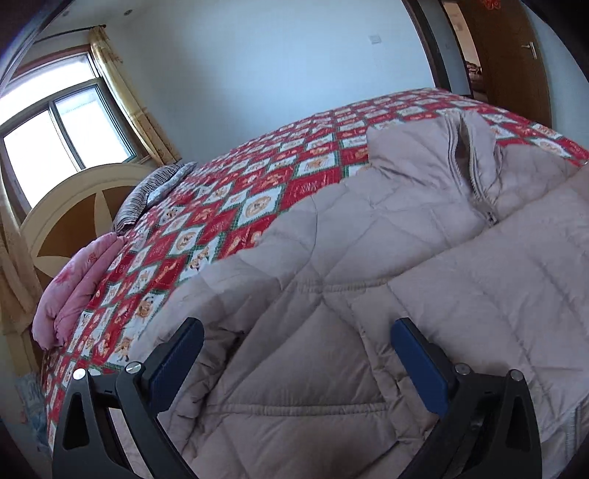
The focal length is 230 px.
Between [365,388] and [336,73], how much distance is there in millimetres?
2201

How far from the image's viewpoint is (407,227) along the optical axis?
7.08 inches

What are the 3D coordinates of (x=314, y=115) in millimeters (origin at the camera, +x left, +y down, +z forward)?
(-93, -733, 1038)

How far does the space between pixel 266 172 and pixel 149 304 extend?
40.4 centimetres

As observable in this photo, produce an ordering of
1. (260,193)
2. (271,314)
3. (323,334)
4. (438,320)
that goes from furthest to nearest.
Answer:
(260,193) → (271,314) → (323,334) → (438,320)

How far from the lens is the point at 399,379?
90mm

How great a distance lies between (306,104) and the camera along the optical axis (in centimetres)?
174.0

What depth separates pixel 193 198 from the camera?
2.261 ft

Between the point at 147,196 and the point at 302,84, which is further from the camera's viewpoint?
the point at 302,84

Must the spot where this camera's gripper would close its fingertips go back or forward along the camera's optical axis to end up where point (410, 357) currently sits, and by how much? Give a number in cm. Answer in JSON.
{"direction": "back", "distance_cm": 4.8}

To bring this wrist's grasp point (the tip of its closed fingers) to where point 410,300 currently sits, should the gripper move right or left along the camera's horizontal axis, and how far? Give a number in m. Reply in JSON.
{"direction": "right", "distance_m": 0.065}

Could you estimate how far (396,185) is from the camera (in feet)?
0.745

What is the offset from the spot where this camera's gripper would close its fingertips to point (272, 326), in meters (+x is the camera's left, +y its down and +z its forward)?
(0.016, 0.013, 0.015)

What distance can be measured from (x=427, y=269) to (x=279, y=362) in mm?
108

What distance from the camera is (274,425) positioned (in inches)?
3.66

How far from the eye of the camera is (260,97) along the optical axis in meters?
1.717

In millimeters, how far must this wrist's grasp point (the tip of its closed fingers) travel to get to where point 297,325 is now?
16

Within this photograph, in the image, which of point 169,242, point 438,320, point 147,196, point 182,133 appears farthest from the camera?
point 182,133

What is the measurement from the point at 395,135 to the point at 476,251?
0.174 meters

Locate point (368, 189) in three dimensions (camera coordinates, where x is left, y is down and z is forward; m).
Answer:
(-0.081, -0.072, 0.240)

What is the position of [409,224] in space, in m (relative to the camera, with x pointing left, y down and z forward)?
(-0.099, -0.026, 0.182)

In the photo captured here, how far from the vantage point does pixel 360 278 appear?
0.154m

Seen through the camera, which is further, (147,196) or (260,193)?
(147,196)

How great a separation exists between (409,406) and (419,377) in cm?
2.2

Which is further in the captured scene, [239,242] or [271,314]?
[239,242]

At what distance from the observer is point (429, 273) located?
124mm

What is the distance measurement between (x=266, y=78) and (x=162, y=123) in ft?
3.715
